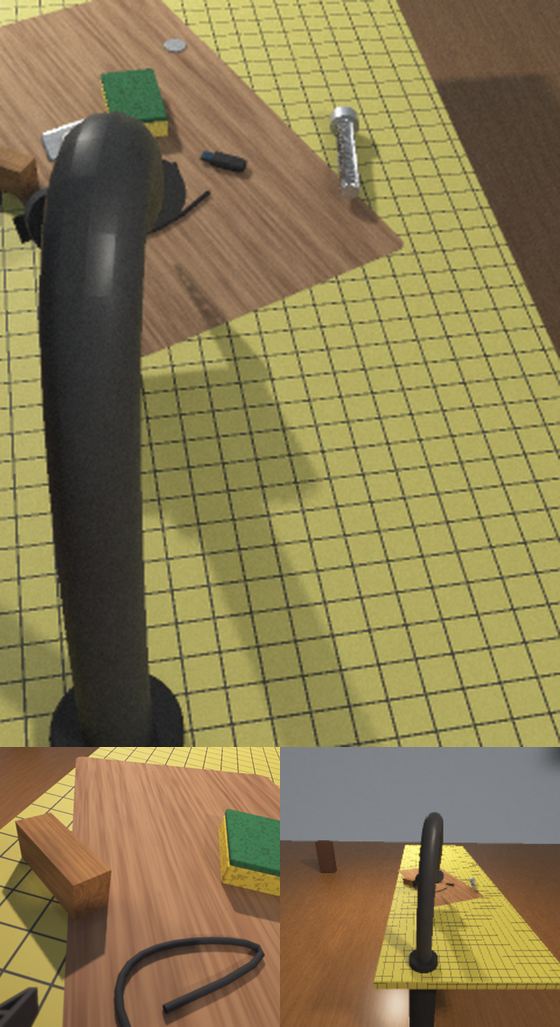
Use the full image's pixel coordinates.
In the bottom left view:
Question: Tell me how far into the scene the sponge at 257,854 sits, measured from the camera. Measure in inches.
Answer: The camera is 8.8 inches from the sponge at 257,854.

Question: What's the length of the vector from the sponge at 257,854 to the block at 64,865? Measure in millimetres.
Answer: It's about 152 millimetres.

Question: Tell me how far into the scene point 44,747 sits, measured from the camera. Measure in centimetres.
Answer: 224.7 centimetres from the camera.

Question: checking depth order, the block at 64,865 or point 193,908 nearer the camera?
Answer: Should be the block at 64,865.

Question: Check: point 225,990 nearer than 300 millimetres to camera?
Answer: Yes.

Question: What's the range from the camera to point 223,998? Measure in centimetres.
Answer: Close to 15.9 centimetres.

